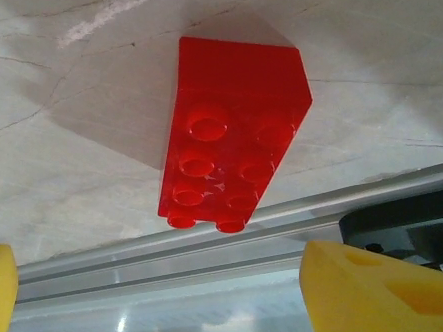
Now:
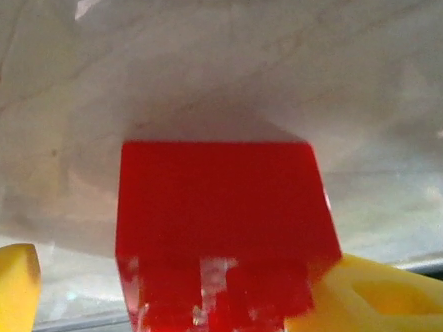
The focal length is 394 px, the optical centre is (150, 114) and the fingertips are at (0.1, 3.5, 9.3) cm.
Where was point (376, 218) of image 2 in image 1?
[341, 130]
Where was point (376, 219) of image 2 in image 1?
[341, 132]
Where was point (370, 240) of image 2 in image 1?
[337, 156]
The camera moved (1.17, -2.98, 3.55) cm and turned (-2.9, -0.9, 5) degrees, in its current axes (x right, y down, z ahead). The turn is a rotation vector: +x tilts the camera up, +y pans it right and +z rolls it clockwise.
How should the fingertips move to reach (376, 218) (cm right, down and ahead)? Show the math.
Same point in image 1: (341, 130)
Lens distortion: small
Without the rotation = (341, 130) rotated by (2.9, 0.9, -5) degrees = (349, 93)
Parallax in y = 93 - 218 = -125 px
Pixels from centre = 93 - 114 = -21 px
Depth = (focal length × move down - pixels from centre × move ahead) / parallax = (394 × (-2.98) - (-21) × 3.55) / (-125) = (-1174.12 - (-74.55)) / (-125) = -1099.57 / (-125) = 8.8 cm
Right of the camera = (x - centre x) × depth / focal length = (376 - 150) × 8.8 / 394 = 5.0 cm
Down from the camera = (y - centre y) × depth / focal length = (218 - 114) × 8.8 / 394 = 2.3 cm
From the fingertips = (right, down, depth) - fingertips = (5.0, 2.3, 8.8) - (0.1, 3.5, 9.3) = (4.9, -1.2, -0.5) cm
Is that point where the fingertips would close? maybe
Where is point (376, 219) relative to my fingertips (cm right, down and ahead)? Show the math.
Same point in image 1: (341, 132)
Lens distortion: small
Without the rotation = (341, 132) rotated by (2.9, 0.9, -5) degrees = (349, 95)
Parallax in y = 95 - 219 = -124 px
Pixels from centre = 95 - 114 = -19 px
Depth = (focal length × move down - pixels from centre × move ahead) / parallax = (394 × (-2.98) - (-19) × 3.55) / (-124) = (-1174.12 - (-67.45)) / (-124) = -1106.67 / (-124) = 8.9 cm
Right of the camera = (x - centre x) × depth / focal length = (376 - 150) × 8.9 / 394 = 5.1 cm
Down from the camera = (y - centre y) × depth / focal length = (219 - 114) × 8.9 / 394 = 2.4 cm
From the fingertips = (right, down, depth) - fingertips = (5.1, 2.4, 8.9) - (0.1, 3.5, 9.3) = (5.0, -1.1, -0.4) cm
Is that point where the fingertips would close? no
